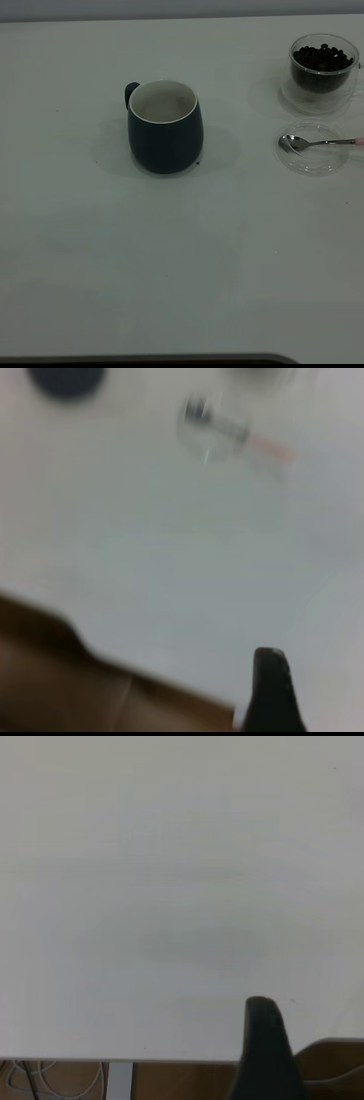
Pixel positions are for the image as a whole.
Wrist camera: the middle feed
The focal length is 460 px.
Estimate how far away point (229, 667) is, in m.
0.475
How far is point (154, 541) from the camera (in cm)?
50.6
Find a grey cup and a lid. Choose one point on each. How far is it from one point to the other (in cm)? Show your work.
Grey cup: pixel (66, 379), depth ≈ 53.8 cm
Lid: pixel (209, 432), depth ≈ 53.7 cm
Difference across the image ≈ 17.5 cm
Depth difference = 53.8 − 53.7 = 0.1 cm
Distance = √(difference across the image² + depth difference²) = √(17.5² + 0.1²) = 17.5 cm
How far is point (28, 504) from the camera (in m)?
0.510
